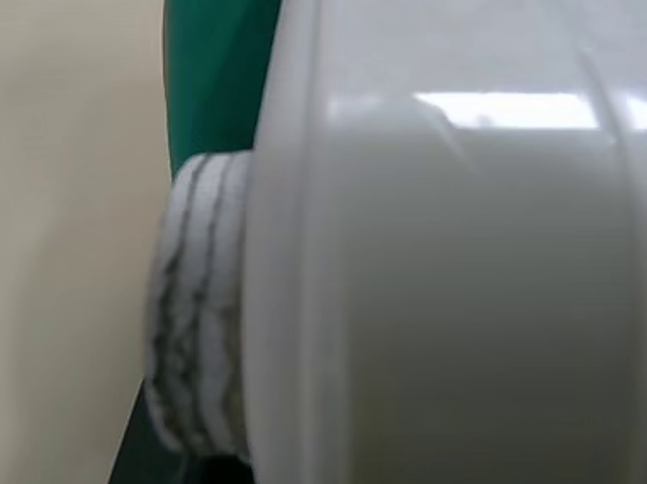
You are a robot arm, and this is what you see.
Query: I'd like the distance from the camera to the spot at column 255, row 377.
Result: Approximately 51 mm.
Query: The spot at column 255, row 377 to the spot at column 576, row 12, how far?
Result: Somewhere around 44 mm.
Query: the spot at column 515, row 262 further than 99 mm from cam
Result: nope
Query: Range to the spot at column 357, row 0?
Result: About 63 mm from the camera.
Query: So how far away from us is the spot at column 576, row 12 in this picture?
Result: 61 mm, roughly.
Query: Calculate the distance from the spot at column 230, row 437 to the spot at column 357, row 0.
Result: About 41 mm apart.
Query: depth from camera for the spot at column 455, row 90
Result: Roughly 51 mm.
Query: Check: the spot at column 612, row 151 nearer than 32 mm to camera?
Result: nope
